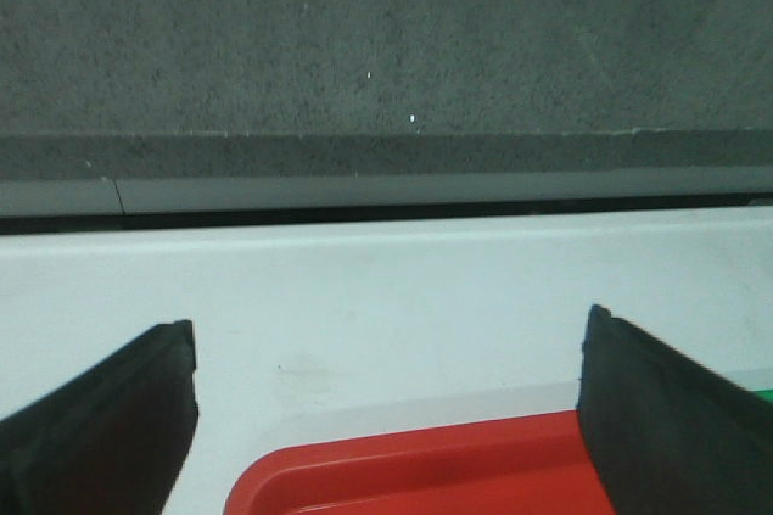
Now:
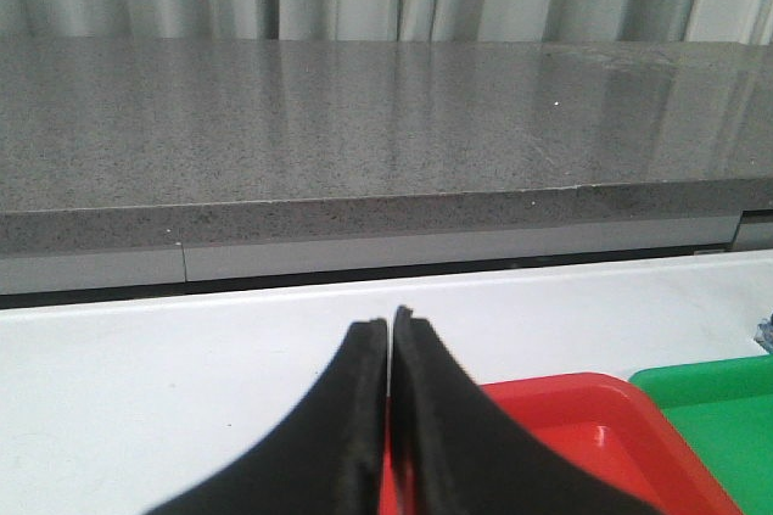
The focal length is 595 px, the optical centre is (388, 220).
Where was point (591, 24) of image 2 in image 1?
out of view
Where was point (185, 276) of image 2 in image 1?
[122, 209]
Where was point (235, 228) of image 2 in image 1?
[180, 164]
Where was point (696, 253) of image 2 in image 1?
[753, 204]
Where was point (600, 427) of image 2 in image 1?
hidden
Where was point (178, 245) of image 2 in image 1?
[104, 179]
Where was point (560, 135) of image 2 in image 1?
[621, 33]
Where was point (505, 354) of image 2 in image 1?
[511, 349]
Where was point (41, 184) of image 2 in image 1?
out of view
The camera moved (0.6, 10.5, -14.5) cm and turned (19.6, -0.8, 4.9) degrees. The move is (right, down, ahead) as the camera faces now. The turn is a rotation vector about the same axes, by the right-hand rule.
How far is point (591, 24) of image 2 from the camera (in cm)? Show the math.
In image 1: out of view, so can't triangulate
Depth by eye ≈ 112.9 cm
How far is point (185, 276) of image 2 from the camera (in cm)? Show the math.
In image 1: (122, 209)
Lens distortion: small
With the camera's turn undone = (122, 209) rotated by (-19.6, 0.8, -4.9) degrees = (125, 443)
Parallax in y = 443 − 276 = 167 px
Pixels from centre = 443 − 220 = 223 px
Depth = (focal length × move down − pixels from centre × move ahead) ÷ parallax = (595 × 10.5 − 223 × (-14.5)) ÷ 167 = (6247.5 − (-3233.5)) ÷ 167 = 9481 ÷ 167 = 56.8 cm
